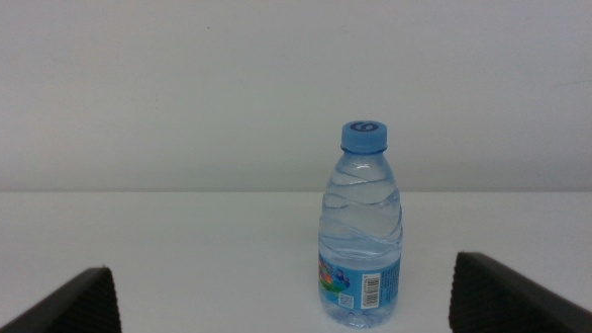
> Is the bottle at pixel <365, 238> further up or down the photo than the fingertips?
up
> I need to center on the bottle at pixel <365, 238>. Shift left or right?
right
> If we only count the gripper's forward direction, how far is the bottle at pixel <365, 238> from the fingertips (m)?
0.203 m
